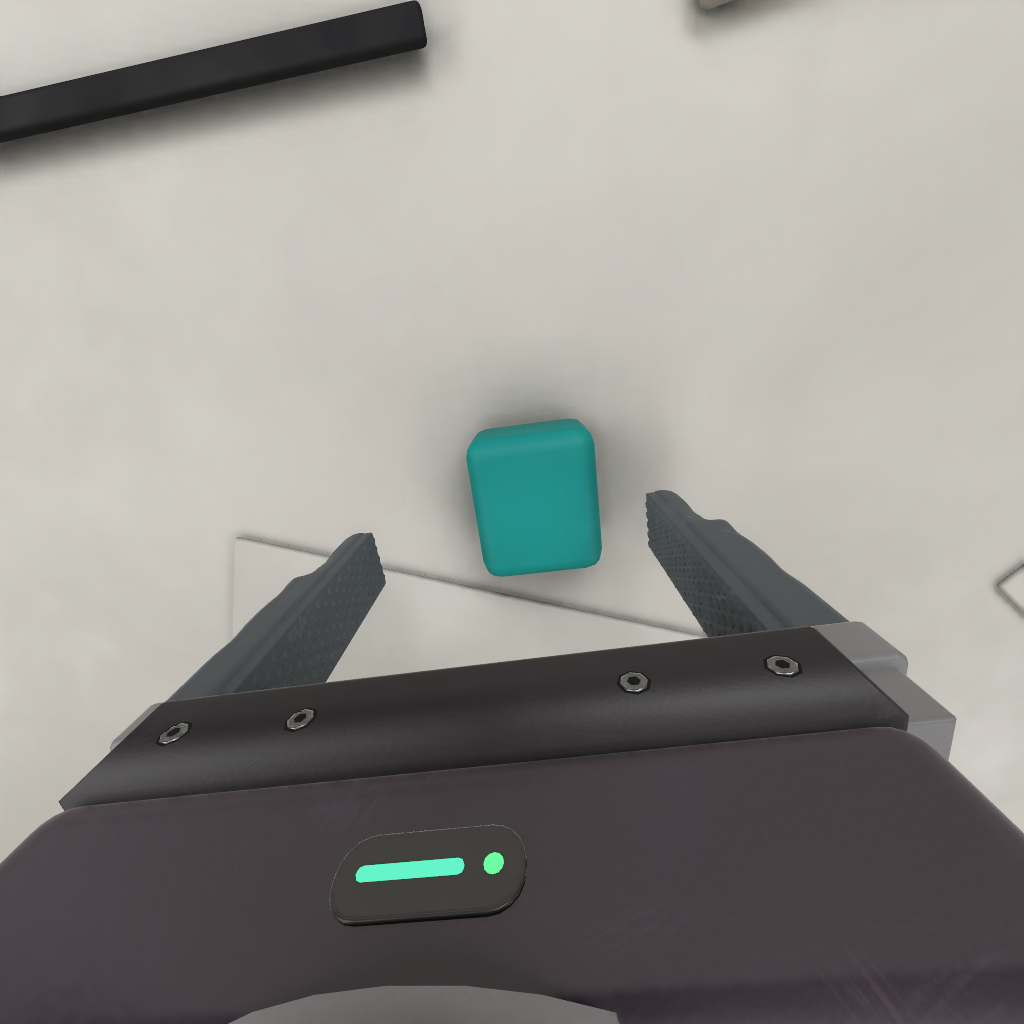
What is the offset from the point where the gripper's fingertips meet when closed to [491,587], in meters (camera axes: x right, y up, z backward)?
(-0.011, -0.031, -0.066)

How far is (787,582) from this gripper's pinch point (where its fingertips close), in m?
0.105

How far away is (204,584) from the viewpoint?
255 mm

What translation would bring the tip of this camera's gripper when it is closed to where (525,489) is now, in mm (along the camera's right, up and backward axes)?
(6, 21, -5)

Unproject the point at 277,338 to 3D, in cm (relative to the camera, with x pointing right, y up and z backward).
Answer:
(-10.9, 8.1, -21.0)

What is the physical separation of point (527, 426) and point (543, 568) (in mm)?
65

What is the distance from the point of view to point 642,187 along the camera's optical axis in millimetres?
187

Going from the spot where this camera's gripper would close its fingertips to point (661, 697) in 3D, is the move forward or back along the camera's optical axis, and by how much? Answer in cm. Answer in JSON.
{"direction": "back", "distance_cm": 12.4}

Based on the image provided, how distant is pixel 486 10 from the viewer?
170 mm

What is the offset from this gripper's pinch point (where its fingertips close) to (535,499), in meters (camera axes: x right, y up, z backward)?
(0.011, 0.017, -0.006)

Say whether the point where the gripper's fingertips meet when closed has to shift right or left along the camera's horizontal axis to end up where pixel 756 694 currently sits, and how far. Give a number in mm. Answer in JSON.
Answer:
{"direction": "right", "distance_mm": 33}

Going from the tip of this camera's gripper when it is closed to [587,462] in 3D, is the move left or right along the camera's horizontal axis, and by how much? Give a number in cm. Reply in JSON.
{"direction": "right", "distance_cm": 3.2}

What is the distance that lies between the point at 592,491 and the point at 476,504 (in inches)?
1.97

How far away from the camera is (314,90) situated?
179 mm

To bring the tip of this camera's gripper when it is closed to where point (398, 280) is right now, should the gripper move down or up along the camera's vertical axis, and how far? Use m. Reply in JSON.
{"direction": "up", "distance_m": 0.114}

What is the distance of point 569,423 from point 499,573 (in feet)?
0.242

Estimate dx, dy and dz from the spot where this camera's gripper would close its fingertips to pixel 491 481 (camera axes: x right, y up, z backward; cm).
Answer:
(-0.8, 2.4, -0.4)

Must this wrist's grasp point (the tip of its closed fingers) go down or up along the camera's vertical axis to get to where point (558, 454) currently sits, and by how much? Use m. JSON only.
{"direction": "up", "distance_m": 0.035}

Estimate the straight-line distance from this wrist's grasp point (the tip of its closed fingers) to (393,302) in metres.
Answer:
0.120

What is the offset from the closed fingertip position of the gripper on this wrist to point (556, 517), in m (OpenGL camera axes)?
(0.020, 0.009, -0.008)
